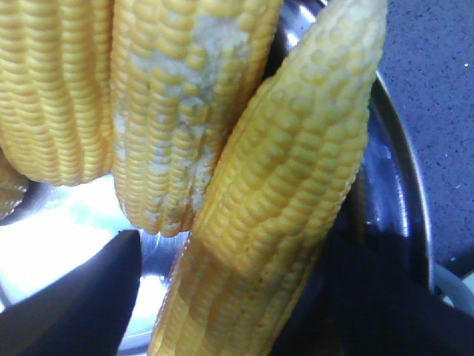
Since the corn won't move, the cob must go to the left in the image to meet it.
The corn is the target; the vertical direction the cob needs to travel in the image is up.
